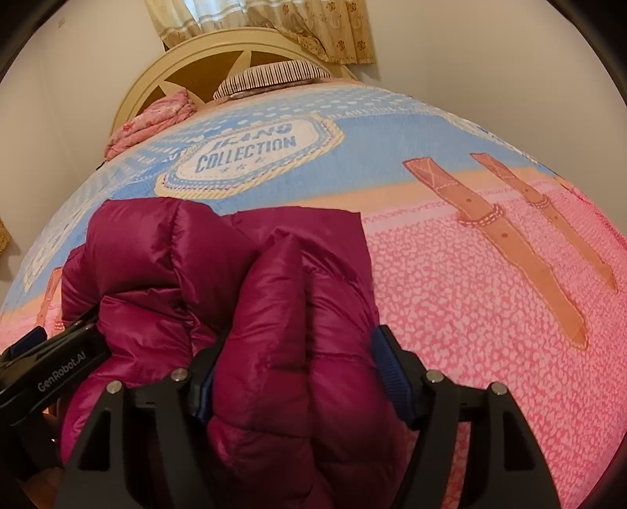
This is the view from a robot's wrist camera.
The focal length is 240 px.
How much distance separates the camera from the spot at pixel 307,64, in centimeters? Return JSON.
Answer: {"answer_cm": 94.3}
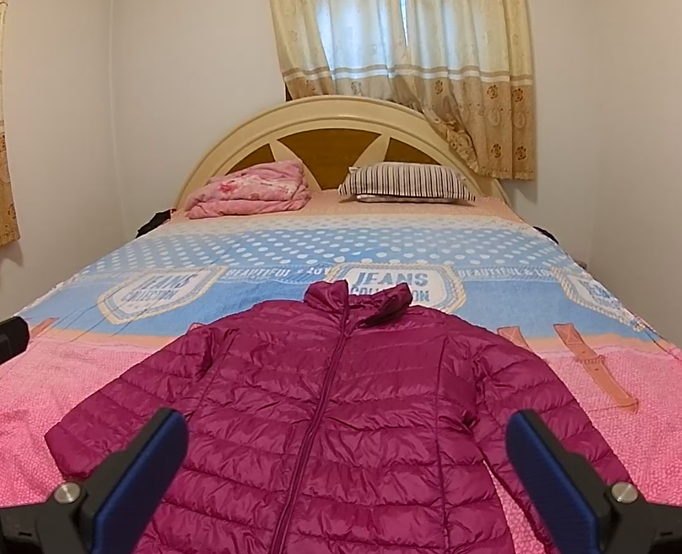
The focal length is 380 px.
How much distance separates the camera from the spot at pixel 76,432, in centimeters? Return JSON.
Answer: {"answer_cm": 35.9}
